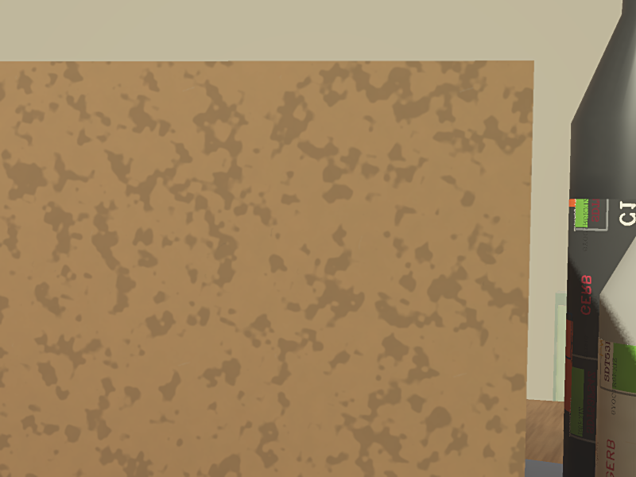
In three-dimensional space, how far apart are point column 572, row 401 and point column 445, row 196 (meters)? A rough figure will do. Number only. 0.35
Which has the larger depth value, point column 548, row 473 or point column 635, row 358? point column 548, row 473
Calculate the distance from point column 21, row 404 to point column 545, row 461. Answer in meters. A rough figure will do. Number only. 0.51
